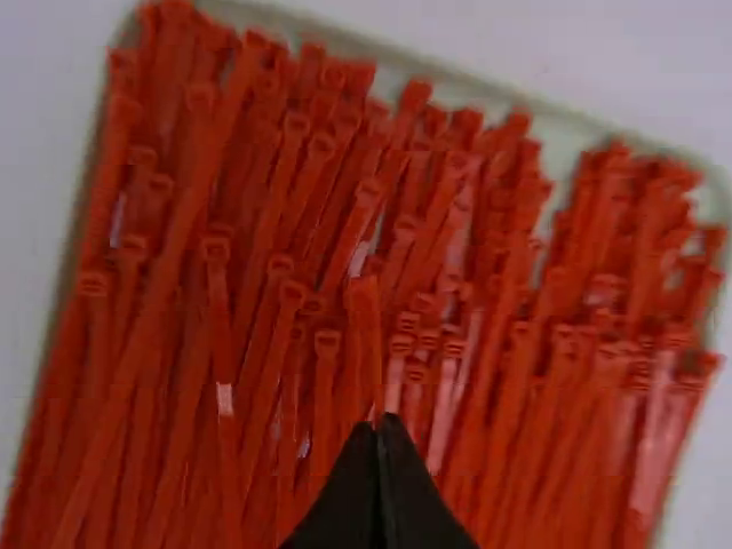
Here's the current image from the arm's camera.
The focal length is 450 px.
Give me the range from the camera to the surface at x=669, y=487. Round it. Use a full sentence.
The depth of the surface at x=669, y=487 is 8 inches.

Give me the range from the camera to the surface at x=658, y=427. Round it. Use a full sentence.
The depth of the surface at x=658, y=427 is 8 inches.

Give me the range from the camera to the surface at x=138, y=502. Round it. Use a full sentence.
The depth of the surface at x=138, y=502 is 6 inches.

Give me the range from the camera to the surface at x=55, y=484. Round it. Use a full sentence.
The depth of the surface at x=55, y=484 is 6 inches.

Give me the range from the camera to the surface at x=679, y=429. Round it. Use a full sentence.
The depth of the surface at x=679, y=429 is 8 inches.

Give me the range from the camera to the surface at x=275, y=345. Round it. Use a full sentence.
The depth of the surface at x=275, y=345 is 6 inches.

